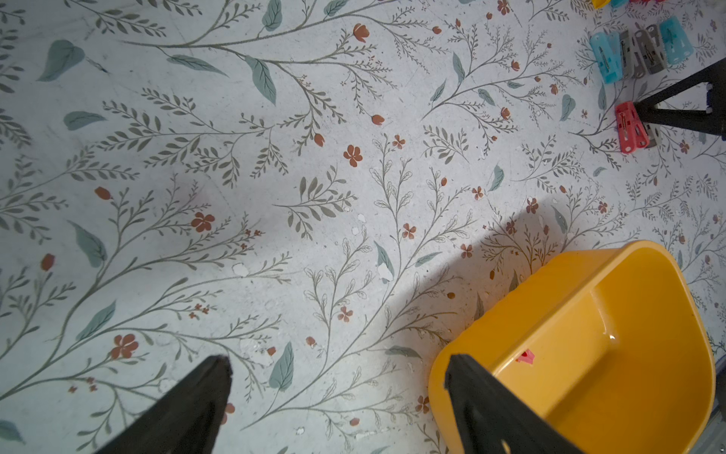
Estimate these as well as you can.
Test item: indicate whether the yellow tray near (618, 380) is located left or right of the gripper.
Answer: right
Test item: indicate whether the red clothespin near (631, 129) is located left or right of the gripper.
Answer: right
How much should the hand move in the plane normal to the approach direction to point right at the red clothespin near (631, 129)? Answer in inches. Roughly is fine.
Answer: right by 13 in, then up by 2 in
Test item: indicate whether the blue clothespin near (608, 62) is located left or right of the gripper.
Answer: right
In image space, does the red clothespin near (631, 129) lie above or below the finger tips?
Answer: above
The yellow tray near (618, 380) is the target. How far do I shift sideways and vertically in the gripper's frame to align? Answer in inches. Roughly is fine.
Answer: right by 11 in, then down by 7 in
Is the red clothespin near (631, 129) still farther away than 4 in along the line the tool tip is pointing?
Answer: yep
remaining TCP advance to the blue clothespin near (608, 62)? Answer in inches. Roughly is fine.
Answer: 12 in
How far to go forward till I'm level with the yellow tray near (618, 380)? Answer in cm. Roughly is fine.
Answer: 10 cm
